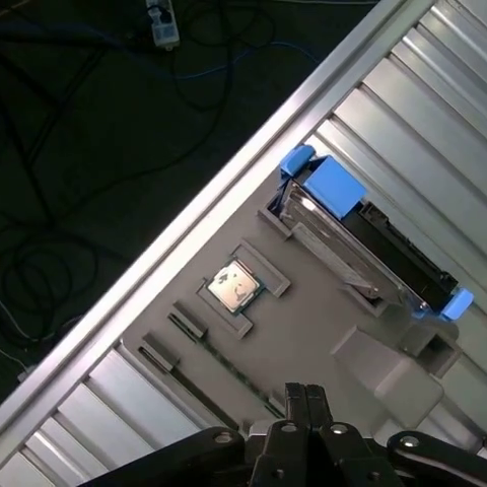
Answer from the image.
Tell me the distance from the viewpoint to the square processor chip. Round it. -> It's about 13 inches away.
